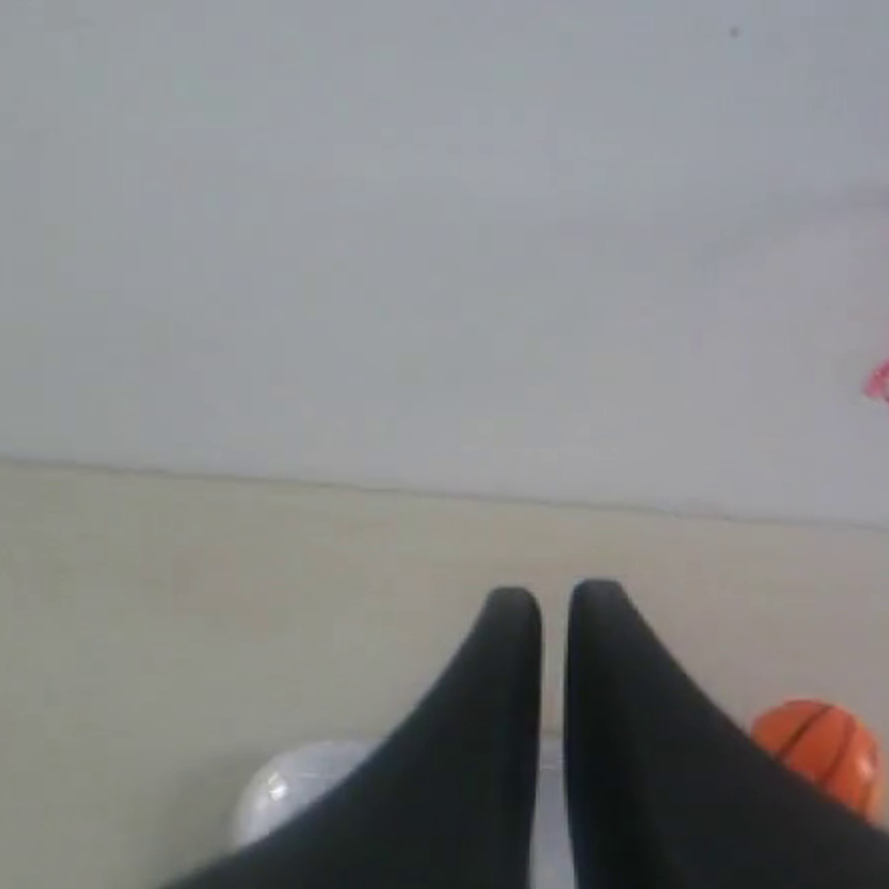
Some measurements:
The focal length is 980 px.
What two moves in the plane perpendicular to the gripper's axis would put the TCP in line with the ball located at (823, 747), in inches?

4.3 in right, then 7.4 in down

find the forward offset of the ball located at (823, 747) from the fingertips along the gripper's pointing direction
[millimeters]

approx. 235 mm

